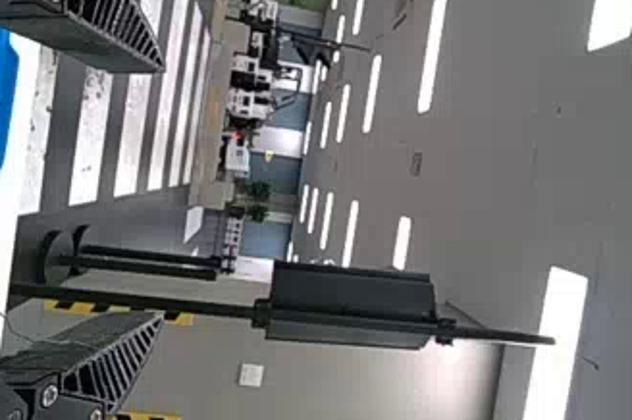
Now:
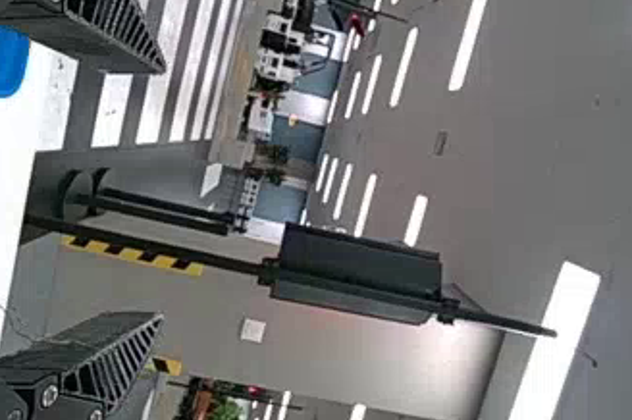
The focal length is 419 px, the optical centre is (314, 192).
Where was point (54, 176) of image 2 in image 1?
[34, 239]
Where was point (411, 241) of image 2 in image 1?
[400, 265]
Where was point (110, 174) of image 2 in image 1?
[90, 230]
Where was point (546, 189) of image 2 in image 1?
[523, 198]
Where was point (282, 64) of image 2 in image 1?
[253, 102]
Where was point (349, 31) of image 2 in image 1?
[315, 64]
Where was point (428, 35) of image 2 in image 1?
[392, 61]
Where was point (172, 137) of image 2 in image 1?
[150, 186]
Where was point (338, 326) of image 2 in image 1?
[337, 360]
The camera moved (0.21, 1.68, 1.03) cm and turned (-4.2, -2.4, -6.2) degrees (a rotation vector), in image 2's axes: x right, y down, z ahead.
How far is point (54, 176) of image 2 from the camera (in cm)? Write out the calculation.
Match in image 1: (34, 239)
Lens distortion: small
Corrected for the turn = (34, 239) rotated by (4.2, 2.4, 6.2) degrees = (58, 179)
Shift in x = 58 − 54 = 4 px, too small to triangulate
Depth ≈ 197.5 cm
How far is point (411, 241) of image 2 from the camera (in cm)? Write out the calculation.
Match in image 1: (400, 265)
Lens distortion: small
Corrected for the turn = (400, 265) rotated by (4.2, 2.4, 6.2) degrees = (411, 244)
Shift in y = 244 − 241 = 3 px, too small to triangulate
Depth ≈ 435.1 cm
